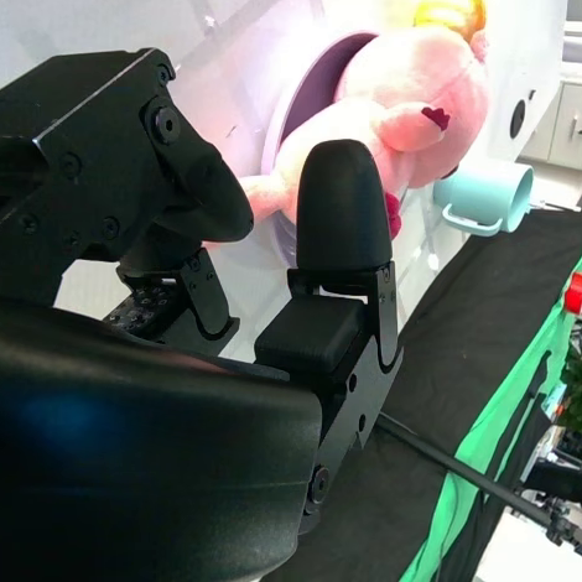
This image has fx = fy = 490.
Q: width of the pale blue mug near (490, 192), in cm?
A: approx. 11.0 centimetres
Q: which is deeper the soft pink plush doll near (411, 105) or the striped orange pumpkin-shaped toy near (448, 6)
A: the striped orange pumpkin-shaped toy
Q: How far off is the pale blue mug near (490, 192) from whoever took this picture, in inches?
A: approx. 20.6 inches
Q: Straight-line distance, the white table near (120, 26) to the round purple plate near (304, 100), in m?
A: approx. 0.138 metres
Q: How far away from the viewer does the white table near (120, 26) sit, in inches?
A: approx. 9.1 inches
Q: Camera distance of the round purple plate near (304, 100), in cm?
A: approx. 34.3 centimetres
